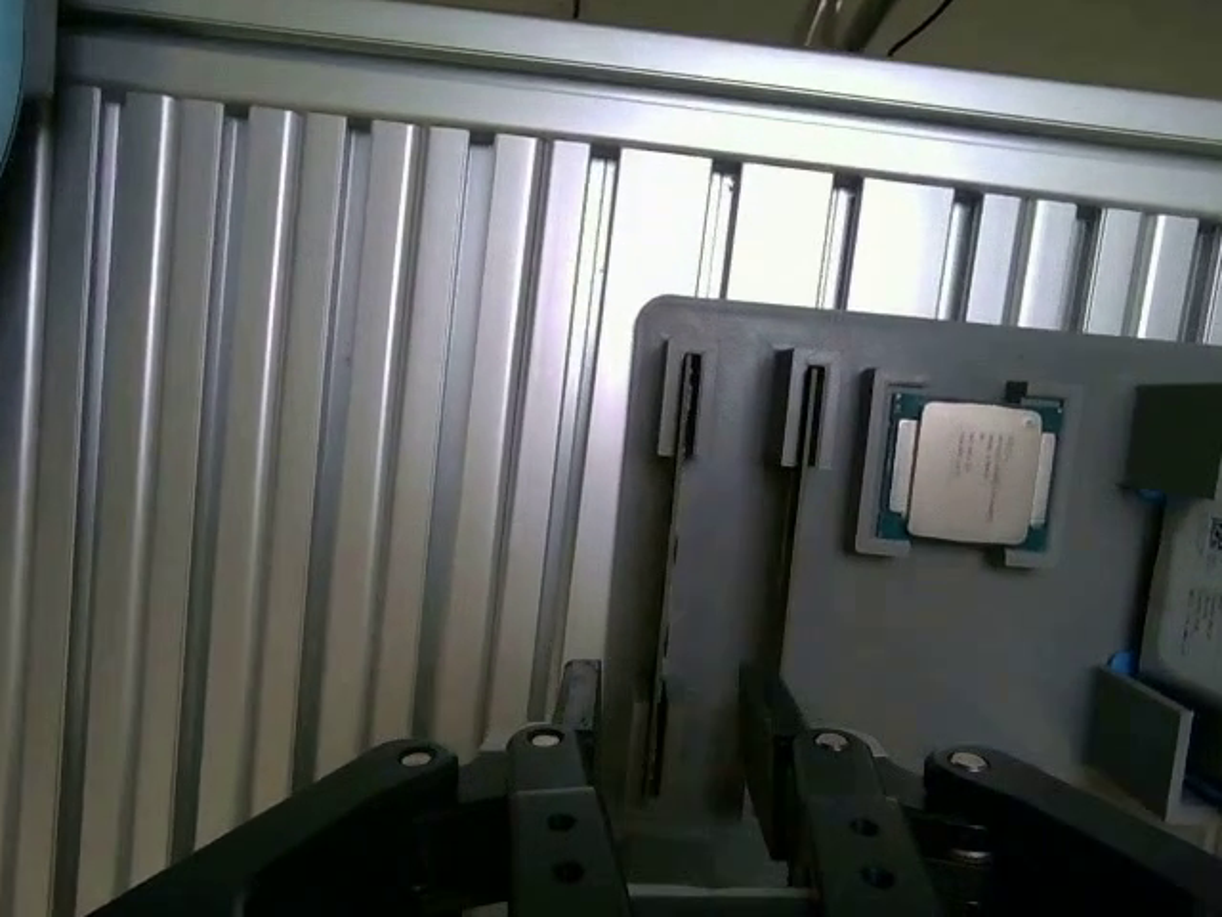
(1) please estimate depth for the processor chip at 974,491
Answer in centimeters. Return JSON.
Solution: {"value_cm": 22.8}
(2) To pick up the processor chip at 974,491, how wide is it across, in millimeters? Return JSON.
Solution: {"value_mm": 39}
